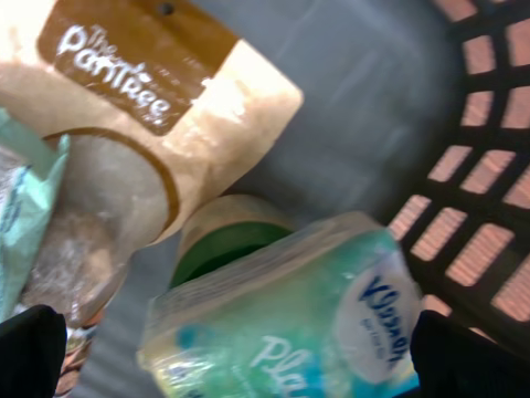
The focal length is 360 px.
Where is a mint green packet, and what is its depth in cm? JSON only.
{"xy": [288, 325], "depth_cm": 9.2}
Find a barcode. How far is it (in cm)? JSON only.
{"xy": [1, 161], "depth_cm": 12.8}
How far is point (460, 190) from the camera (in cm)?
15.9
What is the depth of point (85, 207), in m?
0.169
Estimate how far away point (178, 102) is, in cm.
16.8
